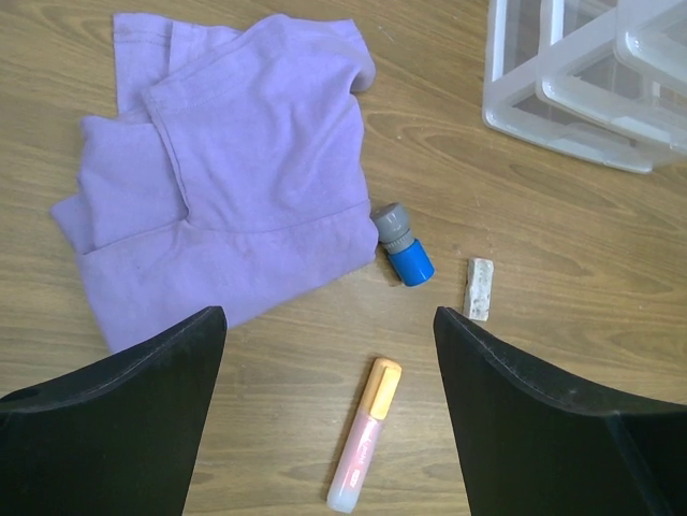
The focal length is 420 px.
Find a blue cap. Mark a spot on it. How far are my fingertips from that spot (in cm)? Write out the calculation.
Where the fingertips would meet: pixel (328, 316), depth ≈ 14.9 cm
Blue cap: pixel (413, 266), depth ≈ 32.9 cm
Ahead = object depth - fingertip depth = 32.9 - 14.9 = 18.0 cm
Right of the fingertips ≈ 5.9 cm
Down from the fingertips ≈ -1.7 cm
Distance = √(ahead² + right² + down²) = √(18.0² + 5.9² + (-1.7)²) = 19.0 cm
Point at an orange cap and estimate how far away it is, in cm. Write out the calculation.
Pixel: (384, 375)
Opposite edges: (371, 415), (390, 360)
Size in pixels = √((390 - 371)² + (415 - 360)²) = 58 px
Actual size ≈ 4.4 cm
Depth = focal length × actual size / size in pixels = 420 × 4.4 / 58 = 31.9 cm
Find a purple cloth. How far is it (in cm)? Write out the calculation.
Pixel: (222, 194)
Opposite edges: (79, 184), (364, 178)
Size in pixels = √((364 - 79)² + (184 - 178)²) = 285 px
Actual size ≈ 18.0 cm
Depth = focal length × actual size / size in pixels = 420 × 18.0 / 285 = 26.5 cm
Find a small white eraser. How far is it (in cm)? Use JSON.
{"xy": [480, 269], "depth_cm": 37.1}
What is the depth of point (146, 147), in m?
0.258
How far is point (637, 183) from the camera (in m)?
0.473
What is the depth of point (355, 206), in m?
0.292
